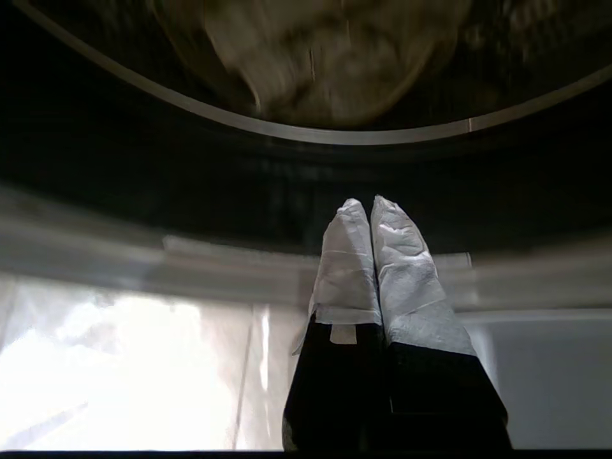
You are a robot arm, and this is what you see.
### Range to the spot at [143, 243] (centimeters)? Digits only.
31.6

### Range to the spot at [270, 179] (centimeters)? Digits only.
30.9

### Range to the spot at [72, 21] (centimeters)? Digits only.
24.9

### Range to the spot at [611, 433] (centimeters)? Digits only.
43.3

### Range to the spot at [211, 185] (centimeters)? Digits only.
28.9

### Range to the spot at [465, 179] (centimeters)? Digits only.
29.6

